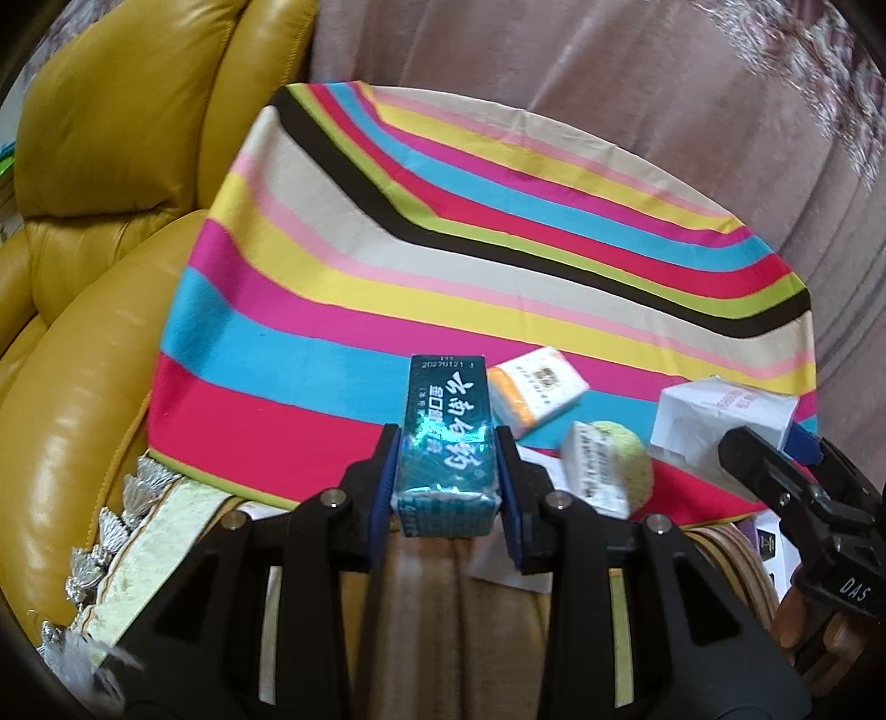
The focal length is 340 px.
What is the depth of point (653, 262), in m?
0.506
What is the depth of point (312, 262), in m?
0.298
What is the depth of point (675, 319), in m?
0.410
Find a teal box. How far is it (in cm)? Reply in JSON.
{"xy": [447, 473], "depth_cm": 9.0}
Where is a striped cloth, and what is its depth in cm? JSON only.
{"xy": [376, 226], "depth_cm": 36.1}
